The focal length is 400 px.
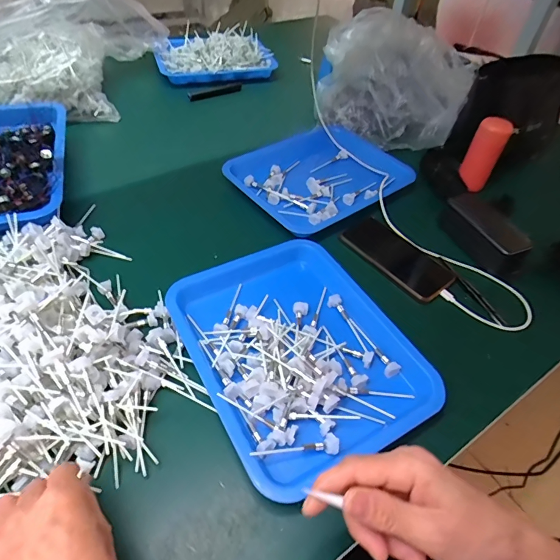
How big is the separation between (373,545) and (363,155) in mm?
650

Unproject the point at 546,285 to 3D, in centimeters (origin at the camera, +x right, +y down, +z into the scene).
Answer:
(37.3, 0.7, 55.7)

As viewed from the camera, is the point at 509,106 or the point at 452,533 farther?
the point at 509,106

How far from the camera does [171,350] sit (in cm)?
45.8

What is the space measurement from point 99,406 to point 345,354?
26.4cm

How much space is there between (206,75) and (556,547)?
1038 millimetres

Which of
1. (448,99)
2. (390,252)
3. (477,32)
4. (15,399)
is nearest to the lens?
(15,399)

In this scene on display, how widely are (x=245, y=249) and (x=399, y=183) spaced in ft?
1.13

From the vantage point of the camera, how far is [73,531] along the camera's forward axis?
9.88 inches

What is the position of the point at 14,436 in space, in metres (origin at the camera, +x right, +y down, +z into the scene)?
(-0.221, 0.131, 0.332)

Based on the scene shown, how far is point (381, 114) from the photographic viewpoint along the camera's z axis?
759mm

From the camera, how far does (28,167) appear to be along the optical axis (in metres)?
0.60

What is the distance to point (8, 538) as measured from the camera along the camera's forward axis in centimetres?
24.0

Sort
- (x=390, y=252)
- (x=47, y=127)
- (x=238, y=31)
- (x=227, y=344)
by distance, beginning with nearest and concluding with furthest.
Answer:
(x=227, y=344), (x=390, y=252), (x=47, y=127), (x=238, y=31)

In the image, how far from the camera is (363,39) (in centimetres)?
81.5

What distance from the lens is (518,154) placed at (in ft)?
2.57

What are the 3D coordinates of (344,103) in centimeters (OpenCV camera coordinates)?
(13.2, -36.0, 81.1)

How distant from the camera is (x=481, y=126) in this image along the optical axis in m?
0.67

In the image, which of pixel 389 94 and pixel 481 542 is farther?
pixel 389 94

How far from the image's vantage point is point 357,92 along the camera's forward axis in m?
0.79

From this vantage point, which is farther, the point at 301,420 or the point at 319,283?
the point at 319,283

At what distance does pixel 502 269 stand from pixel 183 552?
52.0 centimetres

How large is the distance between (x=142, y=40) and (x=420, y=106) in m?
0.67
